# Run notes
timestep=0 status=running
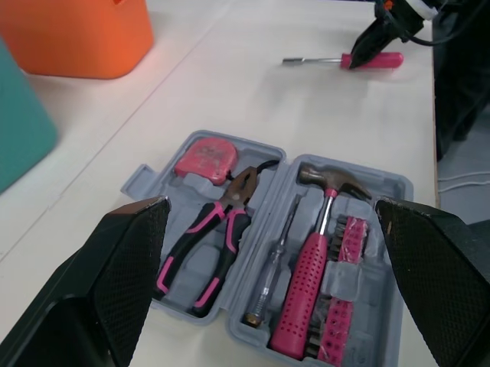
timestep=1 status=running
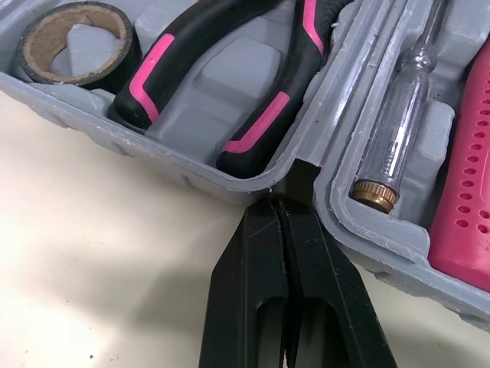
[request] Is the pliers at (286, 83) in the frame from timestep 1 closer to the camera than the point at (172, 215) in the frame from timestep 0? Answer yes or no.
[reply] yes
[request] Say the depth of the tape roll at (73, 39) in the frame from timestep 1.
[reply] around 112 mm
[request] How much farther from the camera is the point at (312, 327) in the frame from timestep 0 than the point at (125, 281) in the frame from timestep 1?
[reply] 131 mm
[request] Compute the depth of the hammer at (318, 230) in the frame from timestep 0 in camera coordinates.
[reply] around 270 mm
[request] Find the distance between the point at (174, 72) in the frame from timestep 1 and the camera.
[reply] around 103 mm
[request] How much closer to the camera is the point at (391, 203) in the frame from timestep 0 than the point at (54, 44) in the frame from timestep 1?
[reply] 21 mm
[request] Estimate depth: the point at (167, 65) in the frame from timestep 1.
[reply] around 101 mm
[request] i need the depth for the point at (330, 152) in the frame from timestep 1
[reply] around 86 mm
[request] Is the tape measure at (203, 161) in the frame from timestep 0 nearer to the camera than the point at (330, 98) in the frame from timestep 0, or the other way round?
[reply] the tape measure at (203, 161) in the frame from timestep 0
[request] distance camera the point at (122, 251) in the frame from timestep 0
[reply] around 65 mm
